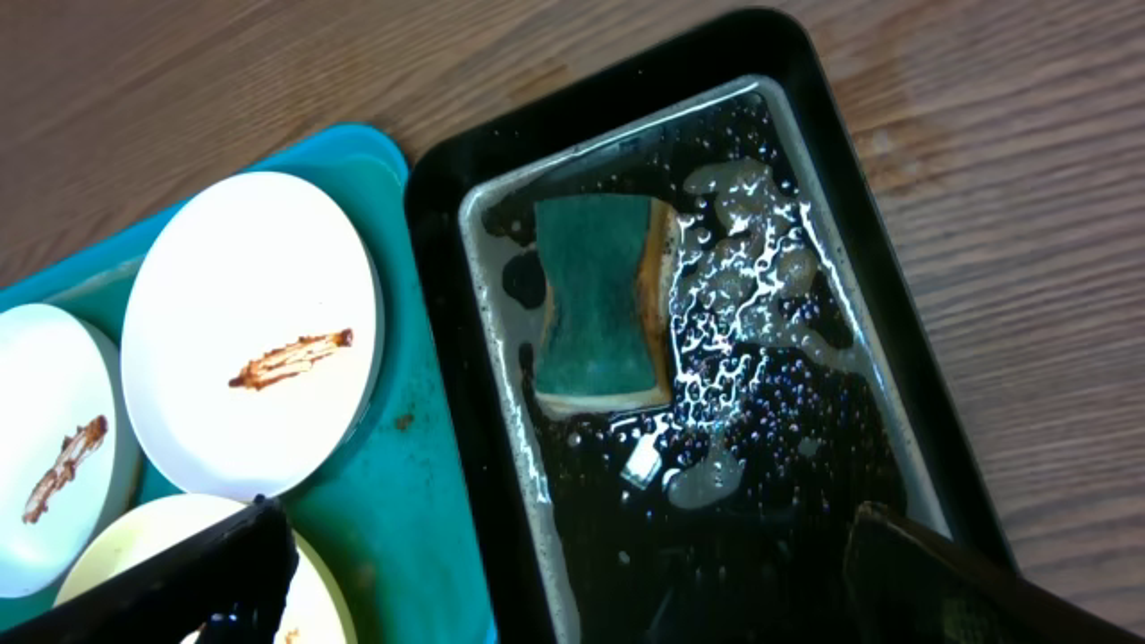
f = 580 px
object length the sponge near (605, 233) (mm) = 92
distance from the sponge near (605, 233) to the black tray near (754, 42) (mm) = 100
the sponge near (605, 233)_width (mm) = 54
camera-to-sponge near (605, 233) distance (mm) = 247
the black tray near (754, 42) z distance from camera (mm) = 240
